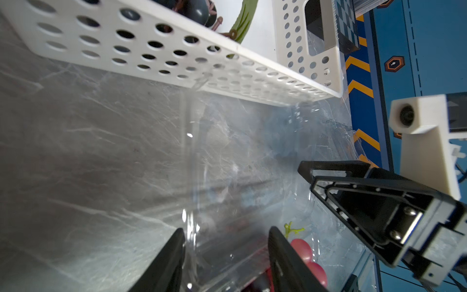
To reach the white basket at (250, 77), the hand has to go right.
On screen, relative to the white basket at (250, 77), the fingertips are lower.
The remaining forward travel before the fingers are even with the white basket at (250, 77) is 3.3 in.
